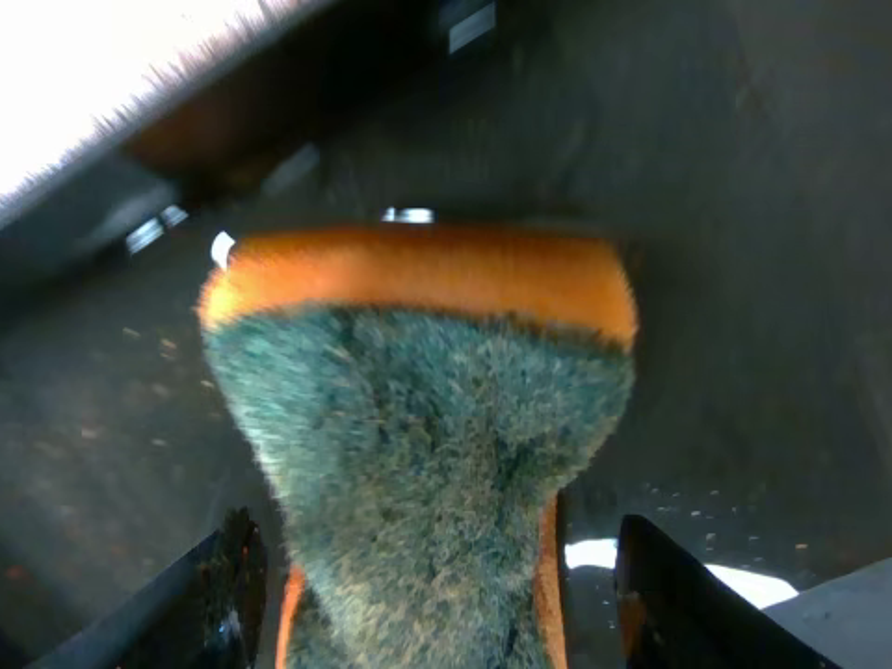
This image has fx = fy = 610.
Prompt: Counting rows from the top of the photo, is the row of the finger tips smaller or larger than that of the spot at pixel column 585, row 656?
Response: smaller

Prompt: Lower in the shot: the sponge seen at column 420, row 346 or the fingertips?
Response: the fingertips

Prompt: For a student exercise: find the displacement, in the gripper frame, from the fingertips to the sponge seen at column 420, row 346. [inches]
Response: 0.1 to the left; 1.5 up; 0.2 back

